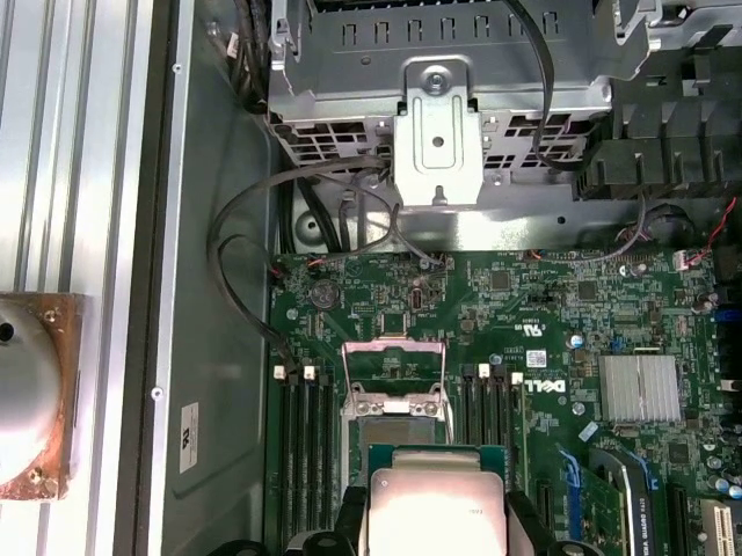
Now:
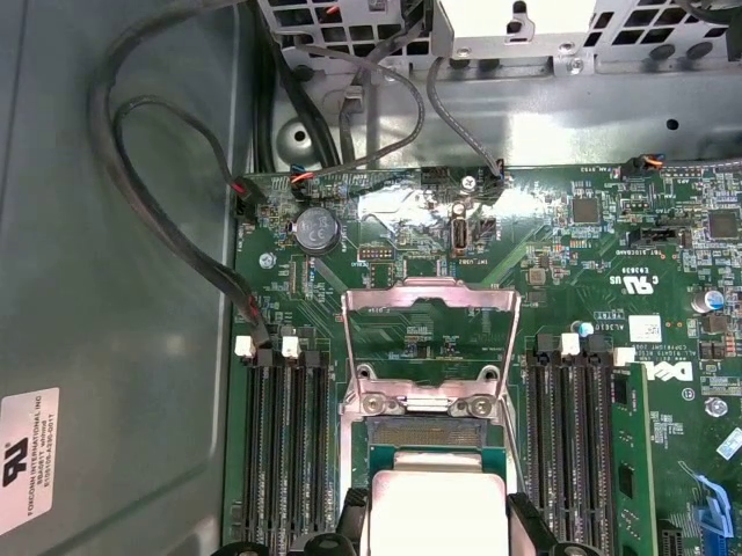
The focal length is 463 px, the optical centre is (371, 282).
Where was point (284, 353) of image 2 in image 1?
[305, 377]
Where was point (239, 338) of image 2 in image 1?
[276, 367]
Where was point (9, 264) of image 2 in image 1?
[184, 343]
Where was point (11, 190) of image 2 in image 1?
[184, 308]
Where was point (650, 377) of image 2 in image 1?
[539, 389]
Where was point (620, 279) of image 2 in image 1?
[521, 327]
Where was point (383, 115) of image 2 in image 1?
[368, 211]
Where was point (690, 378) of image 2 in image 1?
[563, 390]
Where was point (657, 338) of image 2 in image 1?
[544, 365]
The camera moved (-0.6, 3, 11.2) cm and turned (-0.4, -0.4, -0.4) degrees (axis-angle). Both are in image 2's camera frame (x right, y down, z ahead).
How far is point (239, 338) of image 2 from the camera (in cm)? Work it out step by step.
In image 1: (276, 367)
Lens distortion: small
Corrected for the turn = (276, 367) rotated by (0.4, 0.4, 0.4) degrees = (279, 363)
Shift in x = 279 - 239 = 40 px
Pixels from centre = 279 - 371 = -92 px
Depth = (focal length * move right - pixels from centre * move ahead) / shift = (463 * (-0.6) - (-92) * 11.2) / 40 = (-277.8 - (-1030.4)) / 40 = 752.6 / 40 = 18.8 cm
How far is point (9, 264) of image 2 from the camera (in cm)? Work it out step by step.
In image 1: (184, 343)
Lens distortion: small
Corrected for the turn = (184, 343) rotated by (0.4, 0.4, 0.4) degrees = (188, 338)
Shift in x = 188 - 9 = 179 px
Pixels from centre = 188 - 371 = -183 px
Depth = (focal length * move right - pixels from centre * move ahead) / shift = (463 * (-0.6) - (-183) * 11.2) / 179 = (-277.8 - (-2049.6)) / 179 = 1771.8 / 179 = 9.9 cm
